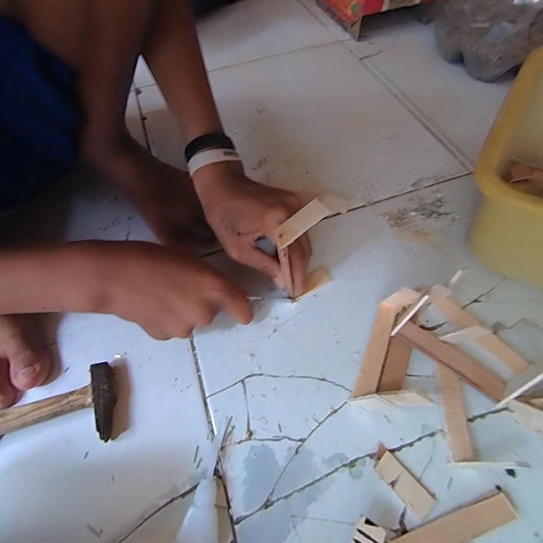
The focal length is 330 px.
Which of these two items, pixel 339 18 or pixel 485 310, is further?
pixel 339 18

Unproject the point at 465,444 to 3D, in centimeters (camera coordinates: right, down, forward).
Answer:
(15.5, 13.8, 26.4)

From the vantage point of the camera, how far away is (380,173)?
43.7 centimetres

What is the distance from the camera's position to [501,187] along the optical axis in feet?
0.827

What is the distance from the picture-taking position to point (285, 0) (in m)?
0.744

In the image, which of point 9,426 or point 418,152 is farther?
point 418,152

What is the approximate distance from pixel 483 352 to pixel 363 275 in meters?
0.130

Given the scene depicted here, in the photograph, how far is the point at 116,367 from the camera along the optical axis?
1.054 feet

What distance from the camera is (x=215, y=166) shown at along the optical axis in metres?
0.320

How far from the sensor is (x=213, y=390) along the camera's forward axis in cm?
30.8

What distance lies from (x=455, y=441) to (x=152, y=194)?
385mm

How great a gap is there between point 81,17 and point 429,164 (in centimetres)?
40.9

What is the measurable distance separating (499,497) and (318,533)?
0.136 m

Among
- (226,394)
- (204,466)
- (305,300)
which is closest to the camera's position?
(204,466)

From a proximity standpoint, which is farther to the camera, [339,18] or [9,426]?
[339,18]

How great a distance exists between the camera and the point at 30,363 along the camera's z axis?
0.310 meters

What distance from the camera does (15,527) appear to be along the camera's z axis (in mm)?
257

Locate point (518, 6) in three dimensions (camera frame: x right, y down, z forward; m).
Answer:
(0.334, -0.359, 0.448)

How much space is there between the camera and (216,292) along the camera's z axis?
286 millimetres

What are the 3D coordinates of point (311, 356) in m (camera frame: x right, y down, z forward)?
(0.039, 0.082, 0.316)

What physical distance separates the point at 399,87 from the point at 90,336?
0.579 m

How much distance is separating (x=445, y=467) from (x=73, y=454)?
310 mm

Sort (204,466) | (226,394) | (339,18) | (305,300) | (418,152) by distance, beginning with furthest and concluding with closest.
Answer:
(339,18), (418,152), (305,300), (226,394), (204,466)
